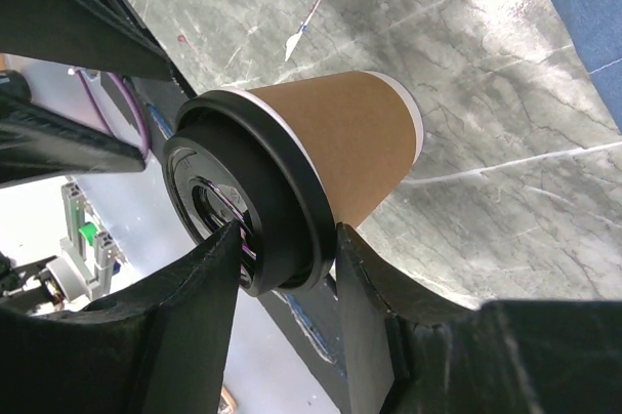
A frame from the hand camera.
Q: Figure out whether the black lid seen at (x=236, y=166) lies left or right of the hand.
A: Left
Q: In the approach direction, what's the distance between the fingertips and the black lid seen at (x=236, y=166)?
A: 0.7 centimeters
